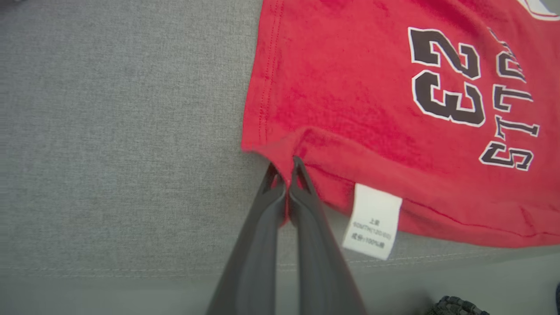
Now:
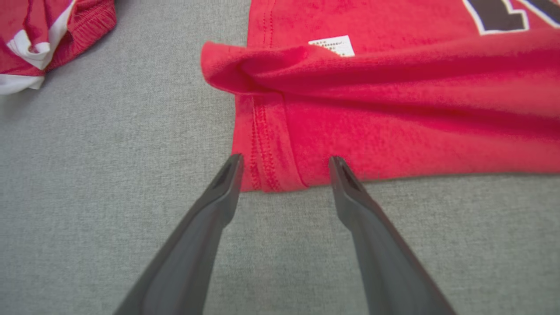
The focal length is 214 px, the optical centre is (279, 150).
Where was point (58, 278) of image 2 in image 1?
[53, 192]
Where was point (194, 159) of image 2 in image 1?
[205, 104]
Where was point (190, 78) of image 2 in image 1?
[204, 35]
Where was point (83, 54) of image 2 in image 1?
out of view
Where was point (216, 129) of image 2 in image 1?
[226, 83]
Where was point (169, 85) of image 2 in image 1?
[183, 36]
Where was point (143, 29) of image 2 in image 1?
out of view
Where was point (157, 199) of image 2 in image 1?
[169, 130]
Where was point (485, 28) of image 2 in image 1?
[412, 57]
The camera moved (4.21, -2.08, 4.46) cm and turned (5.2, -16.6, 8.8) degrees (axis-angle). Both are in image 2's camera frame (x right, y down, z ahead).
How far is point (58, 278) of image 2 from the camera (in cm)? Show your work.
Same point in image 1: (53, 192)
Lens distortion: too large to triangulate
Depth ≈ 13.2 cm
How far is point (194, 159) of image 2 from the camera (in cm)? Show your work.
Same point in image 1: (205, 104)
Lens distortion: small
Corrected for the turn = (205, 104) rotated by (-5.2, 16.6, -8.8) degrees = (266, 132)
Shift in x = 266 - 194 = 72 px
Pixels from centre = 266 - 279 = -13 px
Depth = (focal length × move right - pixels from centre × move ahead) / shift = (214 × 4.21 - (-13) × 4.46) / 72 = (900.94 - (-57.98)) / 72 = 958.92 / 72 = 13.3 cm
